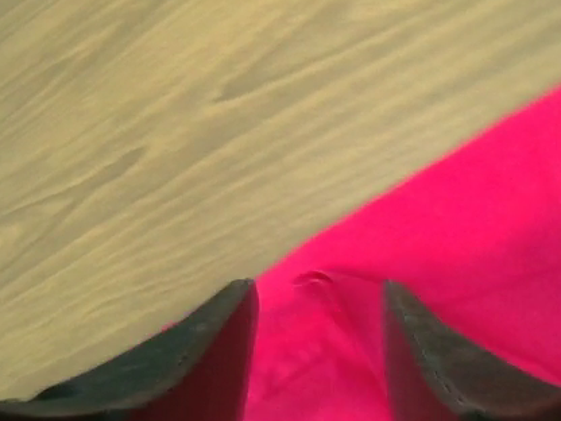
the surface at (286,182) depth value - 251 millimetres
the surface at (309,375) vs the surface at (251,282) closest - The surface at (251,282)
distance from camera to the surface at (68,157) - 323 millimetres
